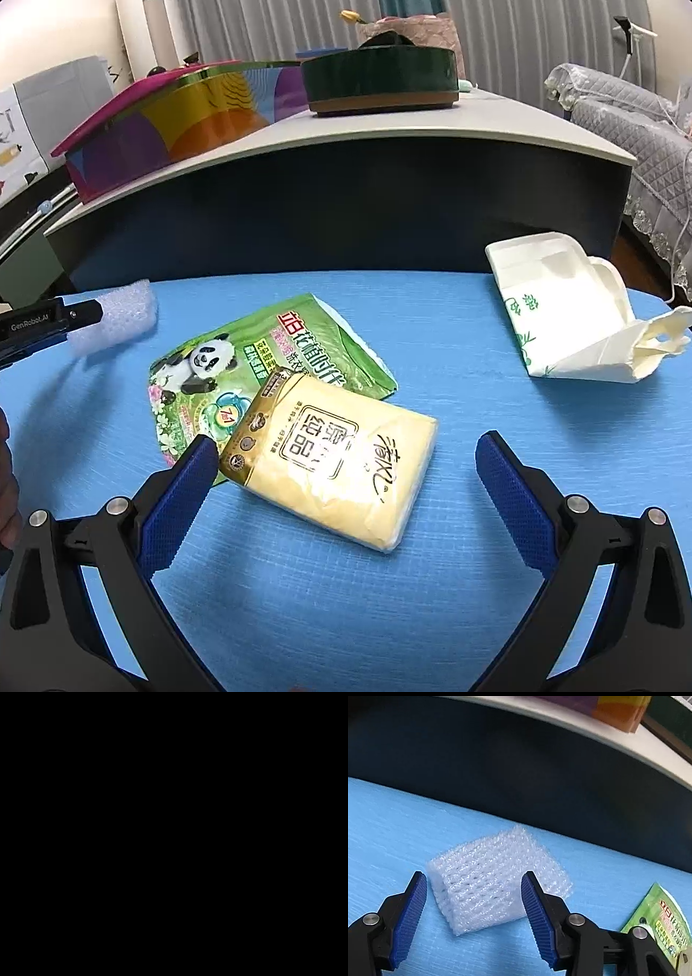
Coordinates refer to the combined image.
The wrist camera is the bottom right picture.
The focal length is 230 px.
What's the distance to the dark low table near x=511, y=749 from the camera position, in centimeters?
15.3cm
What's the distance to pixel x=541, y=796 from the camera position, in centimeters?
18.0cm
What's the distance to pixel x=588, y=744 from the camera position, in centimeters?
14.4cm
What's the distance to pixel x=605, y=818 from the camera position, in centimeters?
19.0cm
What's the distance to pixel x=626, y=827 from the camera position, in centimeters?
19.5cm
What's the distance to pixel x=474, y=932 from the camera position, in centimeters?
13.3cm
